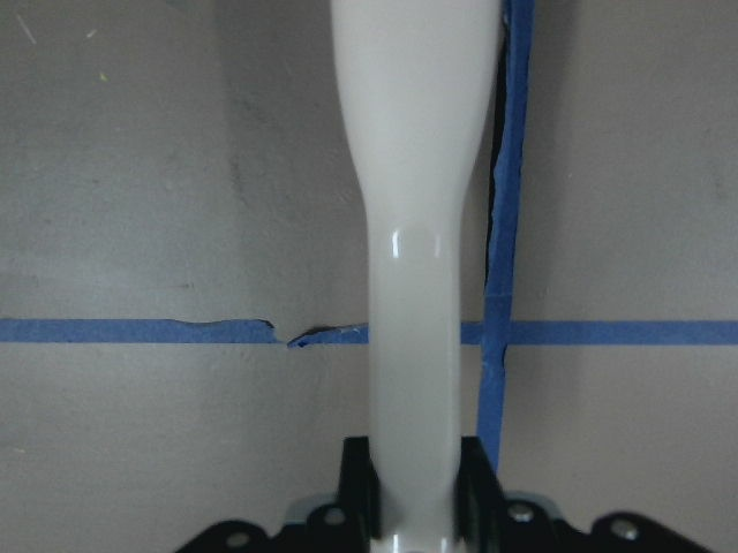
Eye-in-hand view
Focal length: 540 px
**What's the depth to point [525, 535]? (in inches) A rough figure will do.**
About 4 in

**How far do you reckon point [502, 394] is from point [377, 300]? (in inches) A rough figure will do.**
About 4 in

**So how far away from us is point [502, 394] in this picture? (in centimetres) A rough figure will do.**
About 21 cm

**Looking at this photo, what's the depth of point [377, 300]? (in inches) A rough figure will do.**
About 5 in

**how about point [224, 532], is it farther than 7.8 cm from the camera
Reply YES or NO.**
YES

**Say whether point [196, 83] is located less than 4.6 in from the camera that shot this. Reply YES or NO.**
NO

